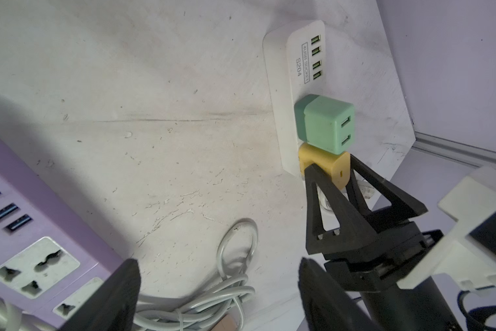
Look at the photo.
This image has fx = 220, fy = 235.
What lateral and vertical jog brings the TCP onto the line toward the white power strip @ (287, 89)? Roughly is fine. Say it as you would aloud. Right by sixty-three millimetres, up by thirty-eight millimetres.
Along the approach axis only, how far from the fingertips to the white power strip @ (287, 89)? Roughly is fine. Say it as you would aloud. One hundred fifty-four millimetres.
